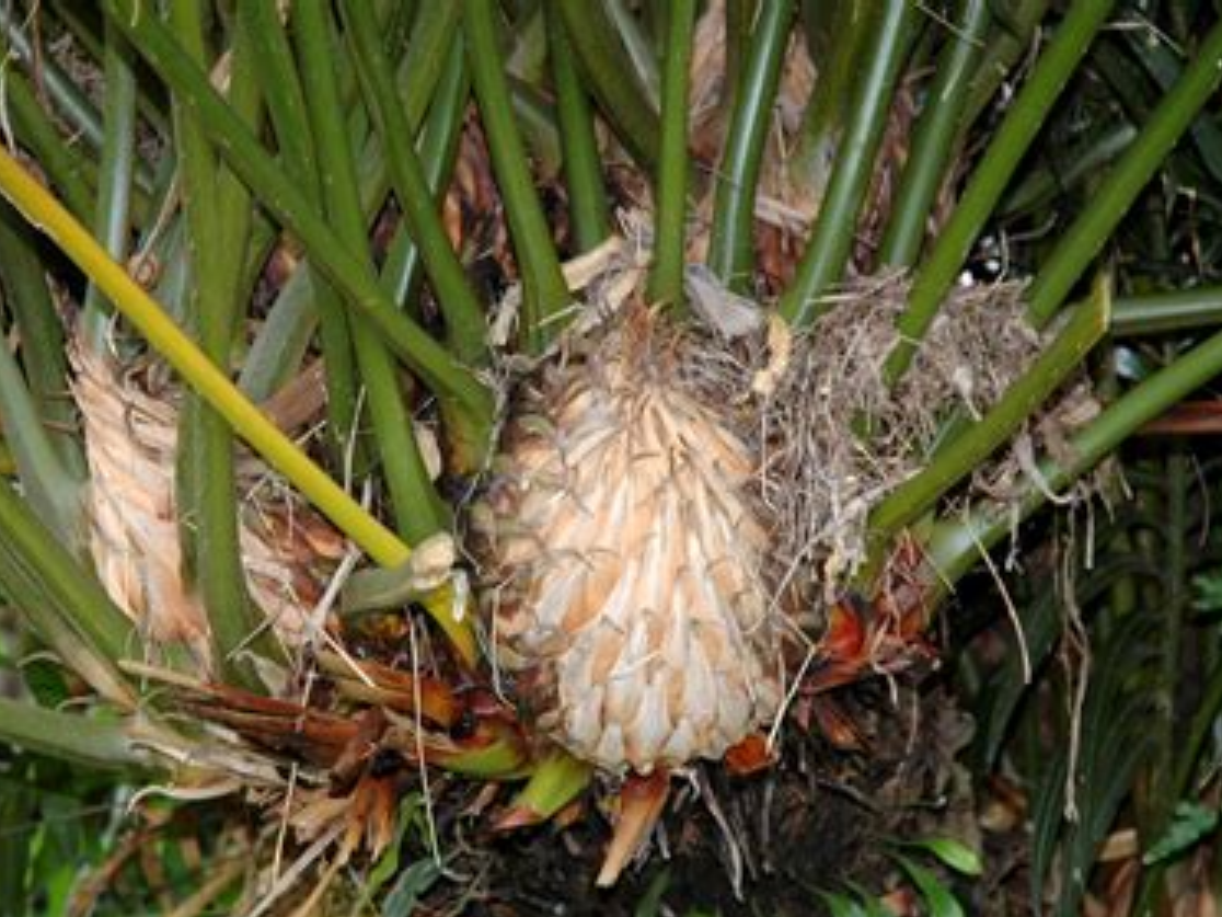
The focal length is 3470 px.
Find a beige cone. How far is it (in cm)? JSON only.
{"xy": [632, 560], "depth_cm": 255.7}
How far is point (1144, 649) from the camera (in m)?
3.491
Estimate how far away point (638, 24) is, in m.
2.898
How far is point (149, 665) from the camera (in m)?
2.681
